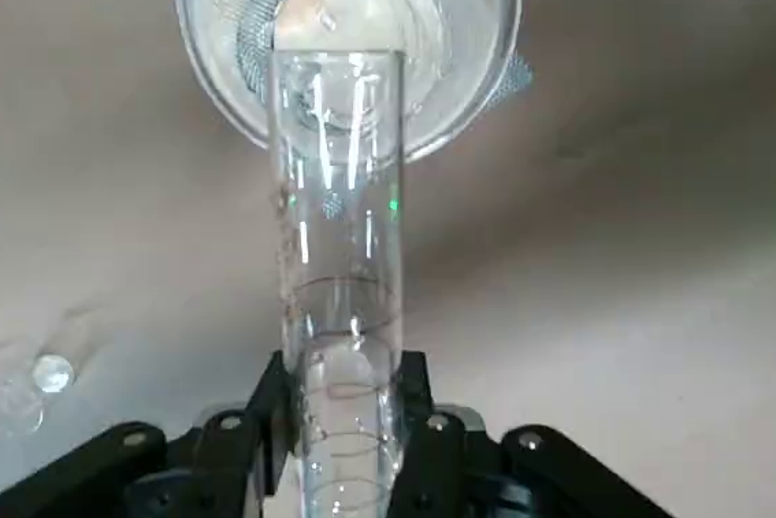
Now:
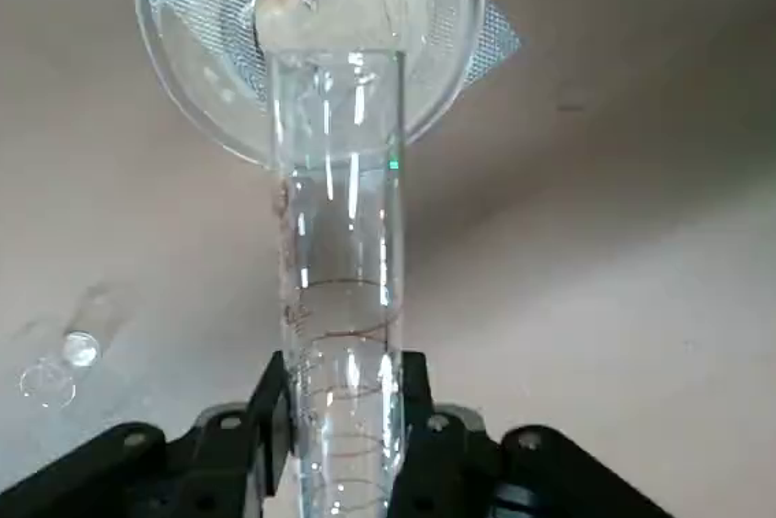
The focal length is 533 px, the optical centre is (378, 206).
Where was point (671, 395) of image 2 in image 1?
[661, 459]
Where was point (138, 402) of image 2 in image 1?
hidden
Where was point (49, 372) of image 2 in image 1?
[16, 396]
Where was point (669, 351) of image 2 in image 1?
[661, 413]
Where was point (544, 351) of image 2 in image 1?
[533, 405]
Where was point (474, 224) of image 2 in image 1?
[470, 268]
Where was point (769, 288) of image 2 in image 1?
[761, 353]
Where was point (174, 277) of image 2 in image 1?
[160, 303]
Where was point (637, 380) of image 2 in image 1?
[627, 441]
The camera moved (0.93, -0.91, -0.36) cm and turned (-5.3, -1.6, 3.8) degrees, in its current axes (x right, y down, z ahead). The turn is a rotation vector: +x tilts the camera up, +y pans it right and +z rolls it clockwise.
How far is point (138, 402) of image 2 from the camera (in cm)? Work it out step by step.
Match in image 1: hidden, so can't triangulate
Estimated depth ~ 44.8 cm
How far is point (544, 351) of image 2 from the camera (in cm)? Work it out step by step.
Match in image 1: (533, 405)
Lens distortion: small
Without the rotation = (533, 405) rotated by (5.3, 1.6, -3.8) degrees = (556, 341)
Shift in x = 556 - 544 = 12 px
Pixels from centre = 556 - 378 = 178 px
Depth = (focal length * move right - pixels from centre * move ahead) / shift = (533 * 0.93 - 178 * (-0.36)) / 12 = (495.69 - (-64.08)) / 12 = 559.77 / 12 = 46.6 cm
